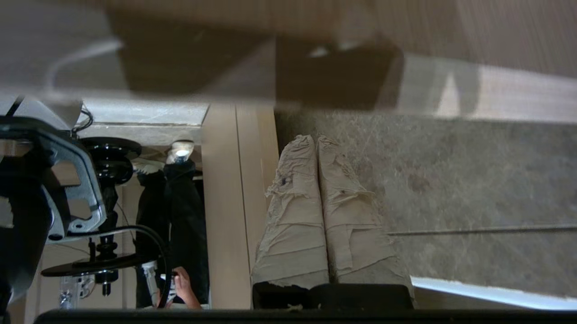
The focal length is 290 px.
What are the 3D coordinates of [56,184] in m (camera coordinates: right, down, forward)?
(-0.220, 0.021, 0.269)

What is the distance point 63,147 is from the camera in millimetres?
252

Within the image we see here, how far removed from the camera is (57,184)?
0.272m

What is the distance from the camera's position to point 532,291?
28.3 centimetres

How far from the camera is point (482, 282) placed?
1.086ft

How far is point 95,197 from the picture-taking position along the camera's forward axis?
0.299m

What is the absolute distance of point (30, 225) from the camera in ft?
0.774

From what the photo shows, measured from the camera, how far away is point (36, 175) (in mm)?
246

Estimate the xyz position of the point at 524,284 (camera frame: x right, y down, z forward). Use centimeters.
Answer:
(23.6, 12.4, 28.9)

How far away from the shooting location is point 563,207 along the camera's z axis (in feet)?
0.837

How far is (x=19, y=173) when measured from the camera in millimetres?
236
